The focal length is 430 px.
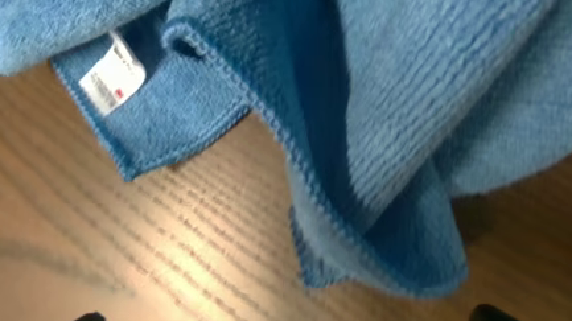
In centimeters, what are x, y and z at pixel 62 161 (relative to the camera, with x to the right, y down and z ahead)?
(-9.3, 0.1, 17.7)

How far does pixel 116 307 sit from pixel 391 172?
133 millimetres

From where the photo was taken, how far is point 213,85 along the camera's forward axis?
0.509 feet

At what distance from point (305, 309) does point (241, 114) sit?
0.073 m

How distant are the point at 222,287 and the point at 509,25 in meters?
0.124

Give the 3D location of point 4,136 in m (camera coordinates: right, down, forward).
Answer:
(-0.124, -0.010, 0.186)

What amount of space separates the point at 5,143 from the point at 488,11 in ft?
0.636

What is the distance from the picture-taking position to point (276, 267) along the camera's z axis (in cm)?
15.1

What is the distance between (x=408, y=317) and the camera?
0.138 meters

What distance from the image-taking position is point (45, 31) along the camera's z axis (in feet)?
0.443

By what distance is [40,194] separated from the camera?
180mm

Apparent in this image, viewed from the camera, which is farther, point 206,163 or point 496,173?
point 206,163

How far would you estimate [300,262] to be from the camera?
147 mm

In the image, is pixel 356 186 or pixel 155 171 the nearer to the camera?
pixel 356 186

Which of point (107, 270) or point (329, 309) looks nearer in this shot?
point (329, 309)

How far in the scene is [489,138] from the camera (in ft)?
0.348

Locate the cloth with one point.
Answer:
(494, 82)

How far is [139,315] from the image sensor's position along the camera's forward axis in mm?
166
